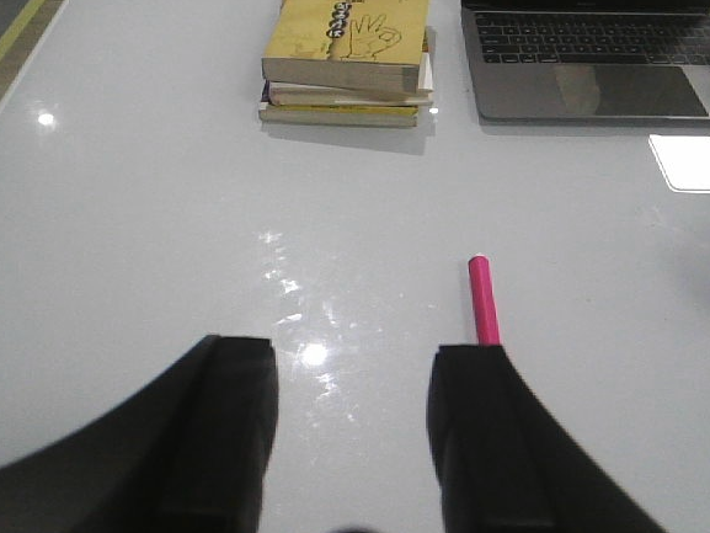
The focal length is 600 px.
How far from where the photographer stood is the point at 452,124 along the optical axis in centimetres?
58.4

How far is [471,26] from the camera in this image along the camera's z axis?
67.9 centimetres

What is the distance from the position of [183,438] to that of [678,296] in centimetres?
45.7

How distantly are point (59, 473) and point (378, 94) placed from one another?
53.0 centimetres

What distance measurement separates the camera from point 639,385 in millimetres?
412

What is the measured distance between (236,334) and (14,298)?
170mm

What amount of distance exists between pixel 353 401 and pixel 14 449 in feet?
0.696

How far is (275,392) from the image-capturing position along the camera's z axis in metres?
0.116

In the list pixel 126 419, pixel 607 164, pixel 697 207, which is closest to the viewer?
pixel 126 419

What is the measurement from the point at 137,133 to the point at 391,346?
0.329 metres

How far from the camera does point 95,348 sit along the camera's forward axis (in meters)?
0.427

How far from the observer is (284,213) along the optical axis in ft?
1.670

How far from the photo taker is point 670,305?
1.485 feet

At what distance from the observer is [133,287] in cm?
46.0

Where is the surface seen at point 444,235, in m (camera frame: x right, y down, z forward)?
(0.074, -0.025, 0.495)

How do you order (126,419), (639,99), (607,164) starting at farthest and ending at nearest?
1. (639,99)
2. (607,164)
3. (126,419)

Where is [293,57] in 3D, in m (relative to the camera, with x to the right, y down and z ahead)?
(-0.056, -0.191, 0.545)

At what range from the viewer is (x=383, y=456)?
0.381 meters

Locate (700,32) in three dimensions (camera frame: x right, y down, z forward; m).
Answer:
(0.390, -0.264, 0.673)

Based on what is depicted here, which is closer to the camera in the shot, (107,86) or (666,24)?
(107,86)

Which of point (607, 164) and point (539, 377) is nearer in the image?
point (539, 377)

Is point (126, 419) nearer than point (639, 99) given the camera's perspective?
Yes

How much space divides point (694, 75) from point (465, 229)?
0.333 metres
